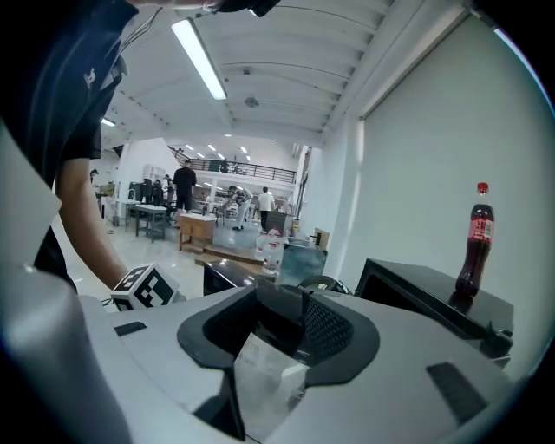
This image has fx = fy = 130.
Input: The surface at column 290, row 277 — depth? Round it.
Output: The depth is 143 centimetres.
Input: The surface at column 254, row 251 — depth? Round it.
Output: The depth is 248 centimetres.
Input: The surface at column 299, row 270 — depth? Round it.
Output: The depth is 143 centimetres.
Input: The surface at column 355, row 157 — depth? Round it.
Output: The depth is 129 centimetres.
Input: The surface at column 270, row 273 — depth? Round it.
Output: The depth is 199 centimetres.
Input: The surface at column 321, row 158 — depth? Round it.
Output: The depth is 235 centimetres.
